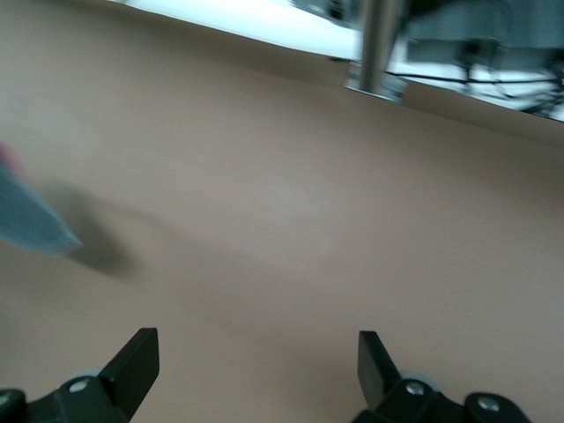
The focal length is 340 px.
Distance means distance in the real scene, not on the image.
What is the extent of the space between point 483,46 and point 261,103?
13.55 inches

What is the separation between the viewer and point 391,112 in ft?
1.755

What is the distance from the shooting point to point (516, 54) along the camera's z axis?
0.480m

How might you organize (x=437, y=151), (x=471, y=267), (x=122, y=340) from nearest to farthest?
1. (x=471, y=267)
2. (x=437, y=151)
3. (x=122, y=340)

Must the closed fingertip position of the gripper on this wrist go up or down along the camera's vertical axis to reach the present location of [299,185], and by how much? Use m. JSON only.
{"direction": "up", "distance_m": 0.103}

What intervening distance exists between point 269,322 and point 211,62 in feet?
1.509

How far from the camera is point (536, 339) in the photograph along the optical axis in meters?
0.447

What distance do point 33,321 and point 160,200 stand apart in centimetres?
30.4

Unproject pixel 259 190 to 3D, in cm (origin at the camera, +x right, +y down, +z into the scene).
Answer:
(-4.0, -3.6, 55.2)

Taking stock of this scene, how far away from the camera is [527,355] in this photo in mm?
446

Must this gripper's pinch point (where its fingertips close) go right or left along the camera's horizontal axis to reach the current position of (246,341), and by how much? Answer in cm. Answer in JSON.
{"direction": "left", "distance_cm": 4.7}

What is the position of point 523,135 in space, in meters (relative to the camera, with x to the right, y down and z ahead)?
(0.351, -0.114, 0.494)

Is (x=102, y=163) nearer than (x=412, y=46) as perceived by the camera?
No

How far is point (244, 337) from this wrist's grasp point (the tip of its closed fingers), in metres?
0.378

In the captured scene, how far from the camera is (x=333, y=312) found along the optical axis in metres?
0.499

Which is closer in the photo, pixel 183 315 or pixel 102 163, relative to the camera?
pixel 183 315

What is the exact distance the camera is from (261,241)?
537mm

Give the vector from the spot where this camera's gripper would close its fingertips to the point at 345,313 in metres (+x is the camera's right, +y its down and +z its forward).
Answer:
(0.099, 0.087, 0.332)

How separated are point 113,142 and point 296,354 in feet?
1.593

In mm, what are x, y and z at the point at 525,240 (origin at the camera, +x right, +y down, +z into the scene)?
(336, 38, 470)

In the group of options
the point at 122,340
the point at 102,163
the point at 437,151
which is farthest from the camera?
the point at 102,163

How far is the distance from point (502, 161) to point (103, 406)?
0.559 metres

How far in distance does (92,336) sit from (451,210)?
602mm

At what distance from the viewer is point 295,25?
595 millimetres

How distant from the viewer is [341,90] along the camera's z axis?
556 mm

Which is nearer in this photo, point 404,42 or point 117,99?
point 404,42

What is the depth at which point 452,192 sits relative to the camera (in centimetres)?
49.8
